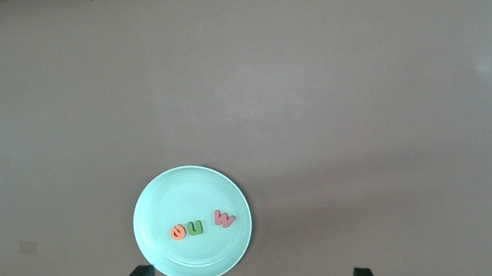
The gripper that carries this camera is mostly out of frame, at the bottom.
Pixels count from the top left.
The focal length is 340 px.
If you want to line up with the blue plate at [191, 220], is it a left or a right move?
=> Left.
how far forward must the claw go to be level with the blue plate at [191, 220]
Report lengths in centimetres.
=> 40.9 centimetres.
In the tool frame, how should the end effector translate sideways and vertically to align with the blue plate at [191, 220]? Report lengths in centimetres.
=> Left by 13.7 centimetres and down by 10.5 centimetres.
